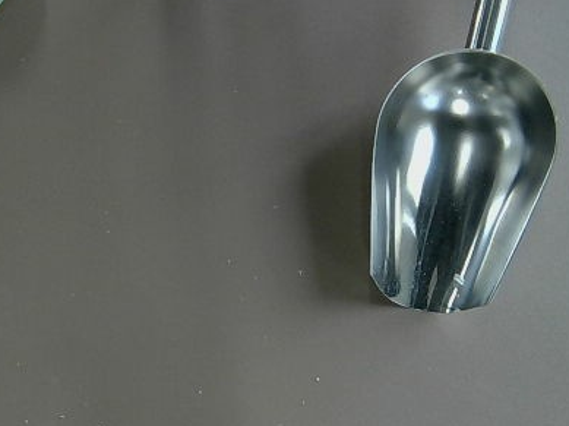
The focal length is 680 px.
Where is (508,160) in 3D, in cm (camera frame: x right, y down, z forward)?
(12.3, -2.9, 38.3)

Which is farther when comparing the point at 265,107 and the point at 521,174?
the point at 265,107

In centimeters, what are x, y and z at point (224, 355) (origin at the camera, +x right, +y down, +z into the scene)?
(-3.6, 8.4, 40.0)

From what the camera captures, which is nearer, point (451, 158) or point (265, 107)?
point (451, 158)

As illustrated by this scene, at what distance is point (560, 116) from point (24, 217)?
1.088 feet

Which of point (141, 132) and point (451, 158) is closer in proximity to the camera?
point (451, 158)

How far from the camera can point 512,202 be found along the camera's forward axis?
382 mm

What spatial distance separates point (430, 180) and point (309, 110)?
0.086 meters

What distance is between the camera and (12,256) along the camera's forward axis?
1.344 ft

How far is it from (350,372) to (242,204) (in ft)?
0.388

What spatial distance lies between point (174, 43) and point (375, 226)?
0.562 ft

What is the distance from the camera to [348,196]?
1.349 feet

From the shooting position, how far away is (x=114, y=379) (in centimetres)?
39.9

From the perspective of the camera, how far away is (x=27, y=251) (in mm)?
410

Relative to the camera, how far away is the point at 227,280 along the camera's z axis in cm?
40.6

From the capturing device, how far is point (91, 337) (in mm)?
403

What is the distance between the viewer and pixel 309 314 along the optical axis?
1.319 feet

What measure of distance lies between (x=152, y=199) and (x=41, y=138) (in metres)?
0.082

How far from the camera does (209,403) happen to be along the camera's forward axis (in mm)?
396

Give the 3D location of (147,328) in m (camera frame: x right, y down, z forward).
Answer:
(-0.083, 0.070, 0.403)

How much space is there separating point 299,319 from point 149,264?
9.6 cm
